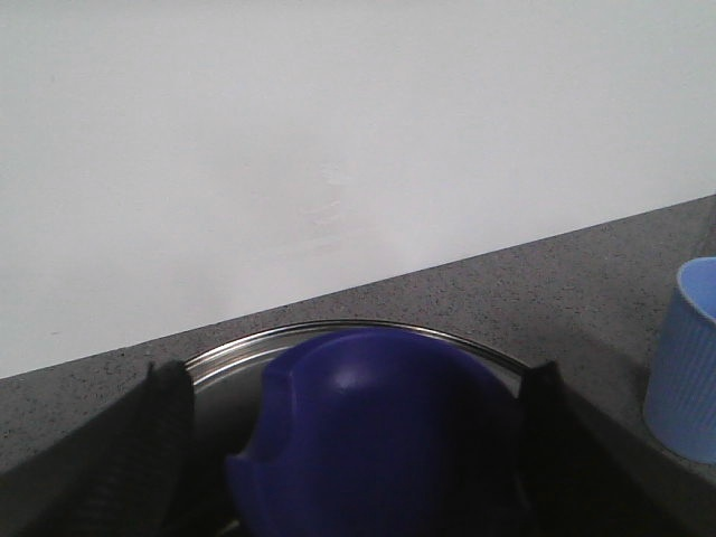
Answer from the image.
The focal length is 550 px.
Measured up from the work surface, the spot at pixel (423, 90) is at 6 in.
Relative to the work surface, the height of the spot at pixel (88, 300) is 2 in.
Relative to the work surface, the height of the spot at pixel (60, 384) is 0 in.
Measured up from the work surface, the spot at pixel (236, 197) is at 4 in.
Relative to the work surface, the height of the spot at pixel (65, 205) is 5 in.
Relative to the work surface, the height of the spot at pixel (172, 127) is 6 in.
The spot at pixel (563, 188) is 2 in above the work surface.
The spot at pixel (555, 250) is 0 in above the work surface.
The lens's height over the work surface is 11 in.
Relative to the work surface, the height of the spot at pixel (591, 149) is 3 in.
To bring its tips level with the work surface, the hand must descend 8 in.
